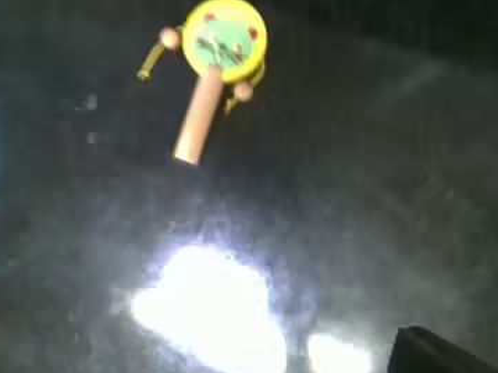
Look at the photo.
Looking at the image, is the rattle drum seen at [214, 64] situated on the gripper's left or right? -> Relative to the end effector, the rattle drum seen at [214, 64] falls on the right.
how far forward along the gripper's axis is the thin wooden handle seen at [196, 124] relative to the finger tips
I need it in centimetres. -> The axial distance from the jaws to the thin wooden handle seen at [196, 124] is 17.6 cm.
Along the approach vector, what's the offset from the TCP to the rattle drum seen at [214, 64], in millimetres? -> The rattle drum seen at [214, 64] lies ahead of the gripper tips, along the gripper axis, by 188 mm.
